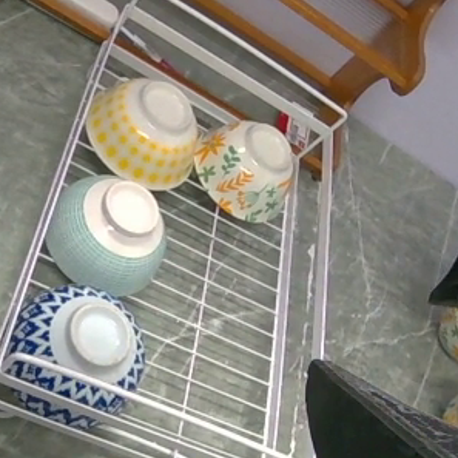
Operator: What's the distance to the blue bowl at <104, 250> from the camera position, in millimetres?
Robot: approx. 492 millimetres
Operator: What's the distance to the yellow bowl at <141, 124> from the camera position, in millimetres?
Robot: approx. 553 millimetres
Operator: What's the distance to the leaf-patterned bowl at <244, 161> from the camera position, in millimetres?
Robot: approx. 605 millimetres
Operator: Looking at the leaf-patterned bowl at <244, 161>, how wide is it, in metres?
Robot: approx. 0.101 metres
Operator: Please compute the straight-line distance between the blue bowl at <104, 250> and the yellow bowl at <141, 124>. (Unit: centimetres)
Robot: approx. 13.8 centimetres
